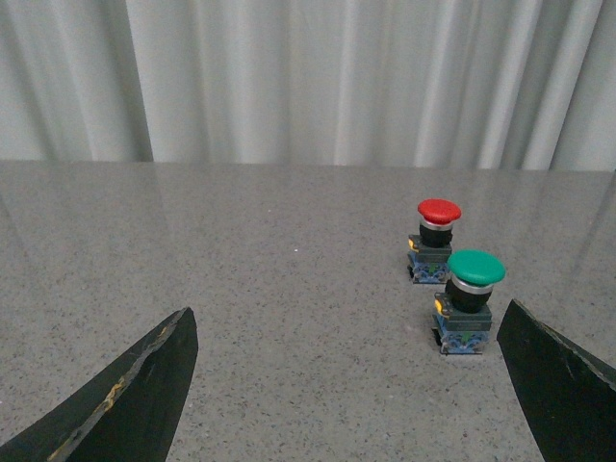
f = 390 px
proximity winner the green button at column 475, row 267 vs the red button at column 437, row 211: green button
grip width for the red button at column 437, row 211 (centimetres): 3.6
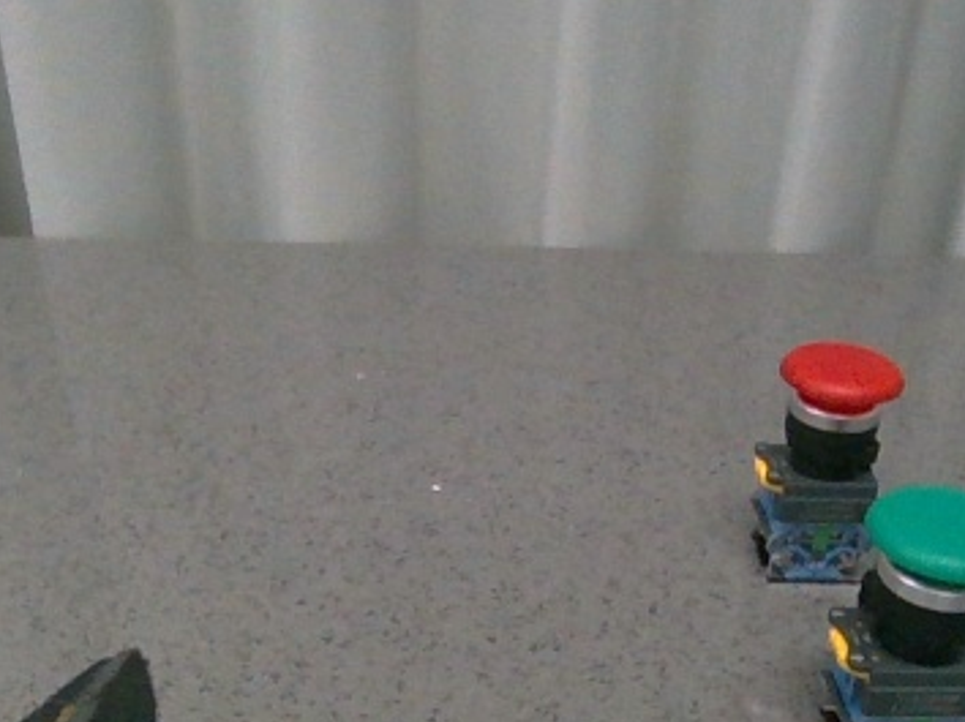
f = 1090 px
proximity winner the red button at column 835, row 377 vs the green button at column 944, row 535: green button
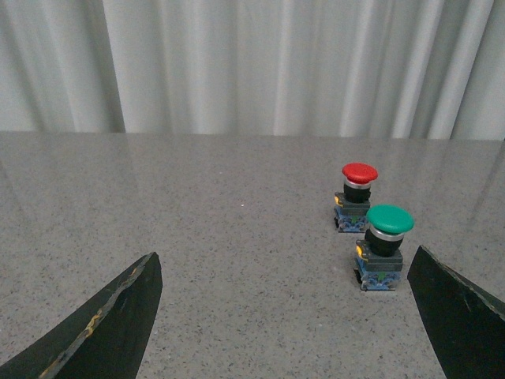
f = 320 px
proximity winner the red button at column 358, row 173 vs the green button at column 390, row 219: green button
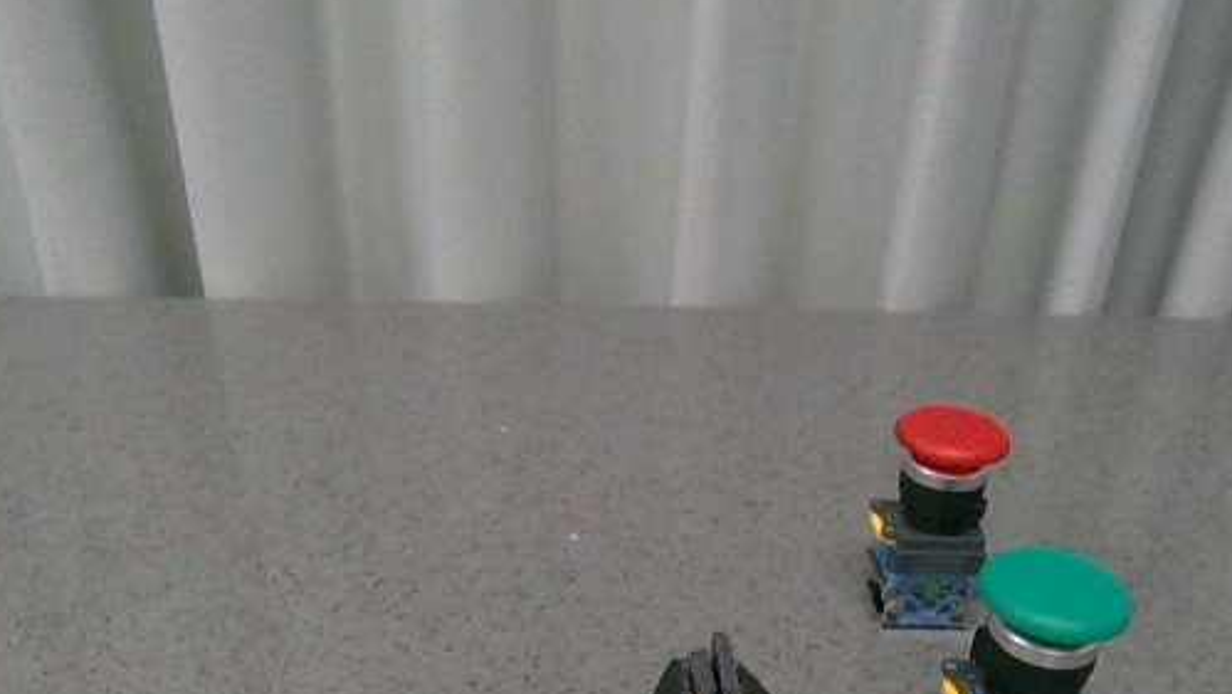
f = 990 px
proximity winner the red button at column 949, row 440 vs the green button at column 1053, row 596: green button
